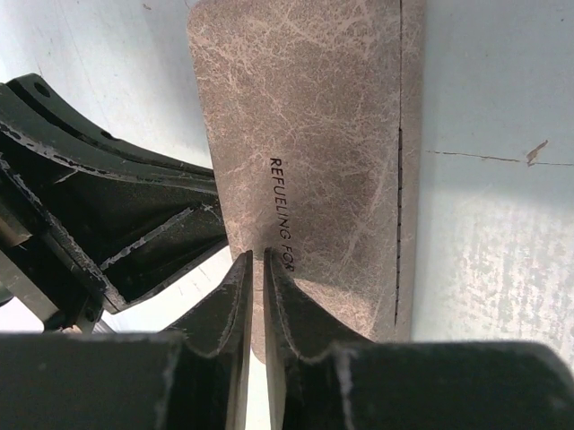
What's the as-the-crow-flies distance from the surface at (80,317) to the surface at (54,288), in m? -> Best guess: 0.015 metres.
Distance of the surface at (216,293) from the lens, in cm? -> That's 9.8 centimetres.
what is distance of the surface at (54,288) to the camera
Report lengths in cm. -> Its depth is about 14.6 centimetres.
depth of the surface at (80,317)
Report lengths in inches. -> Roughly 5.8 inches.
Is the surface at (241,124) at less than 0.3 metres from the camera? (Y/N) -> Y
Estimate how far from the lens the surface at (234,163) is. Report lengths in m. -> Estimated at 0.136 metres.
